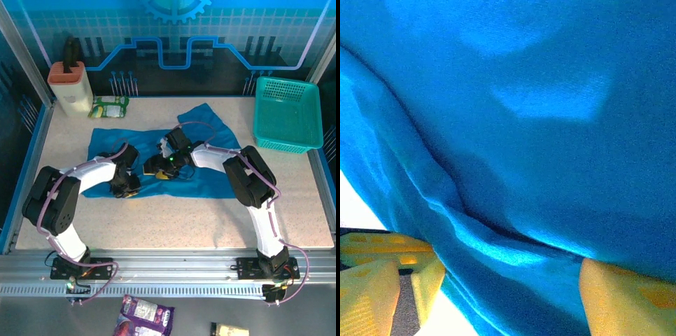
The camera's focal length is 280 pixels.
How much approach distance remains between the fingertips and the shirt at (540, 104), in centimeters? Reply in plain English. The gripper's remaining advance to be level with the shirt at (540, 104) is 2.5 cm.
What up/down adjustment of the end effector, in its own frame, centers it on the shirt at (540, 104), in centimeters? Reply in plain English. The TCP, moving up or down in the tool frame to center on the shirt at (540, 104), needs to go 5.1 cm up.
Operator question: is the shirt at (540, 104) to the gripper's left in this view? No
